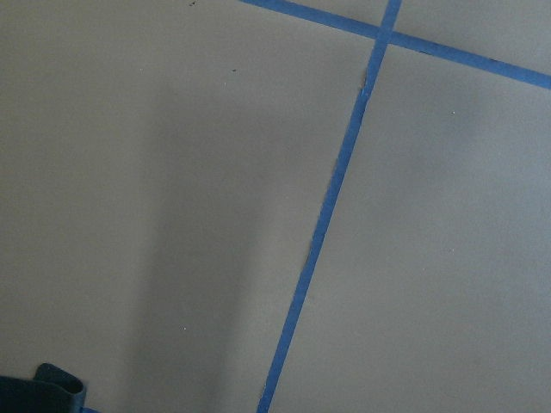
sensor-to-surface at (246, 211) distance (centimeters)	35
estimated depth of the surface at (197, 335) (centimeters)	36
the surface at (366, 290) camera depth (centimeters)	34
